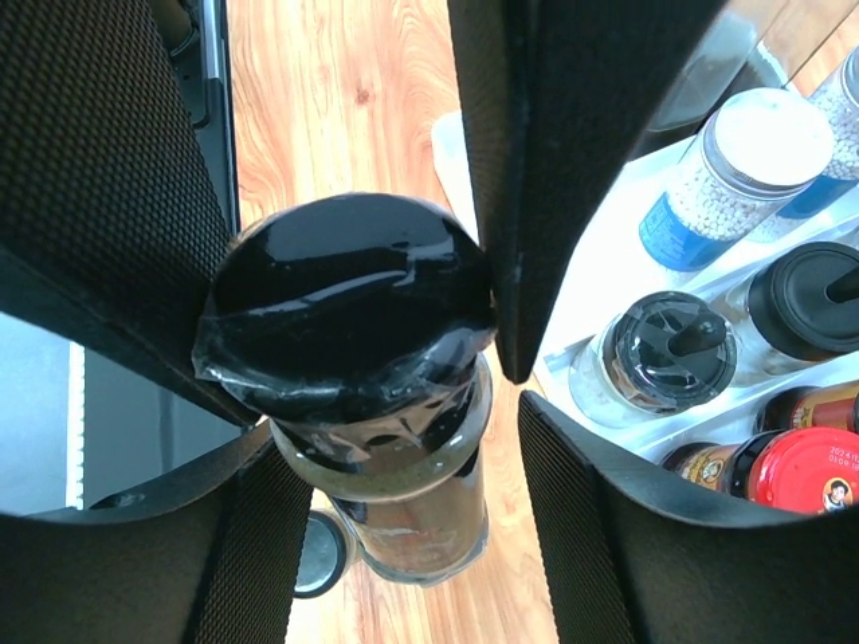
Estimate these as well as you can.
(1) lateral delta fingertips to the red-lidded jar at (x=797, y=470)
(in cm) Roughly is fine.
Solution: 16 cm to the right, more or less.
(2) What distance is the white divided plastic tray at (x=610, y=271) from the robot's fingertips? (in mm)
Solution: The fingertips are 286 mm from the white divided plastic tray at (x=610, y=271).
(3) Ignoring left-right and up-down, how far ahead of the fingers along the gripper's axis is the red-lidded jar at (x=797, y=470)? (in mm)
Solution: Something like 13 mm.
